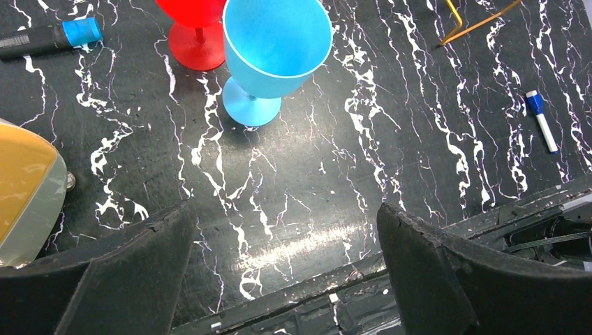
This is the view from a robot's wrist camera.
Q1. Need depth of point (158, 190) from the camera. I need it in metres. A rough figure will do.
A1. 0.35 m

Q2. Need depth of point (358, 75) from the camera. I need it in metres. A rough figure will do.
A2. 0.43 m

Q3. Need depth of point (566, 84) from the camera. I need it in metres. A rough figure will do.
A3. 0.53 m

